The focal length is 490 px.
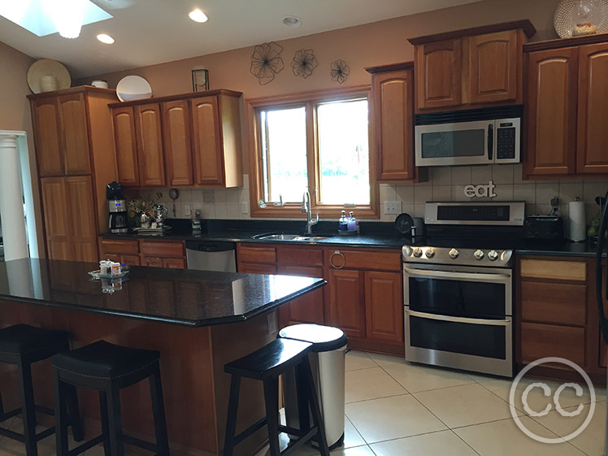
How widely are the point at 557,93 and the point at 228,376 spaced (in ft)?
8.97

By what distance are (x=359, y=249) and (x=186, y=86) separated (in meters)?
2.63

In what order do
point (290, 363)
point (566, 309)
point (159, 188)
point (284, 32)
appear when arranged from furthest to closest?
point (159, 188), point (284, 32), point (566, 309), point (290, 363)

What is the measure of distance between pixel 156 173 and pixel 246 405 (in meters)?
3.23

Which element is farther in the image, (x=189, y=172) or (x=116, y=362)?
(x=189, y=172)

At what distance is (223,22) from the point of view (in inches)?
169

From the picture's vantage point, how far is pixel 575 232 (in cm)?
341

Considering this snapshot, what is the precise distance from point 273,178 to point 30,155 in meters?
2.71

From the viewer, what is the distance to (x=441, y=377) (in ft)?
11.1

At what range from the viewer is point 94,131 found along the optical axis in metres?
5.05

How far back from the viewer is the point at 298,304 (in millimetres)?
4055

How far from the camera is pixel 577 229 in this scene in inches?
134

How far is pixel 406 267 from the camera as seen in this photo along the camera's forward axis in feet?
11.6

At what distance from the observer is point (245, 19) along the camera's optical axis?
423 centimetres

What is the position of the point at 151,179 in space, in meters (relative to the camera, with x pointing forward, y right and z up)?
(5.10, -1.57, 0.50)

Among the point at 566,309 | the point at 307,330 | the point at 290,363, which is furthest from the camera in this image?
the point at 566,309

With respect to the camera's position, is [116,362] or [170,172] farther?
[170,172]

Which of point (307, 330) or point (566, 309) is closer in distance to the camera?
point (307, 330)

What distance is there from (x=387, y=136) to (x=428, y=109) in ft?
1.27

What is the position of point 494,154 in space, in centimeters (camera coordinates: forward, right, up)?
(342, 132, 51)

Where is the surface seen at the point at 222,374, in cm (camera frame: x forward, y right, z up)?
(226, -37, -67)

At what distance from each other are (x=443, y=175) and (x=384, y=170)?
19.3 inches

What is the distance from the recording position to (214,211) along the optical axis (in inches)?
203
